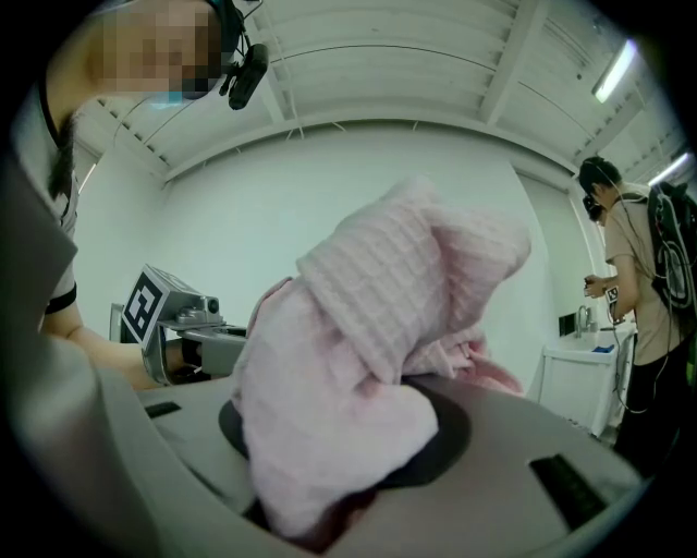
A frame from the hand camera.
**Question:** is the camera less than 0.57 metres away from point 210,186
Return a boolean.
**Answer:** false

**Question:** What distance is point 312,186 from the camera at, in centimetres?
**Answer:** Its depth is about 104.0 centimetres.

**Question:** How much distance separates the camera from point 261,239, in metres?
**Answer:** It's 1.010 metres away.

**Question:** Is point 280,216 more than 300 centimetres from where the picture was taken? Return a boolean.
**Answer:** false

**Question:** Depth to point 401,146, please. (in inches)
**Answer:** Around 41.2 inches.

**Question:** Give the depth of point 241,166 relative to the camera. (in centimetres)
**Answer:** 115.7 centimetres from the camera.

